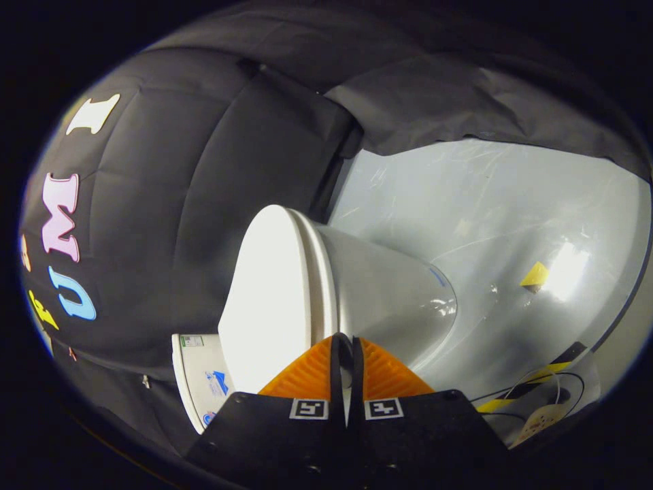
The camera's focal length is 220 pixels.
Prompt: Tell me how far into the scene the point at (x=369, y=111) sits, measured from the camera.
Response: 64.3 cm

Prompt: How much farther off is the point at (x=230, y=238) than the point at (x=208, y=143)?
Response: 20.3 cm

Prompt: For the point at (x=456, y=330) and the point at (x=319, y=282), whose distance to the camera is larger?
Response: The point at (x=456, y=330)

